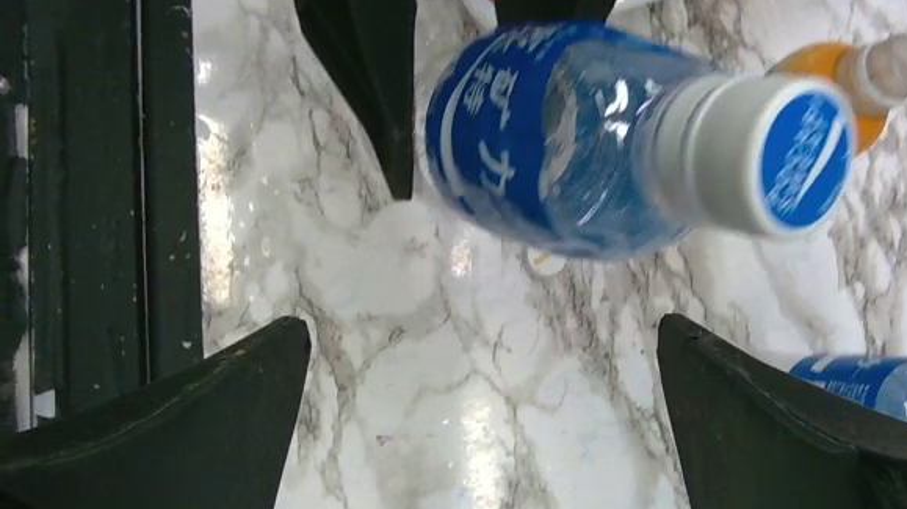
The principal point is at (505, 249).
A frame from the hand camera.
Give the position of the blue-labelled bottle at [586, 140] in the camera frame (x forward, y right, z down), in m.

(0.132, 0.017, -0.023)

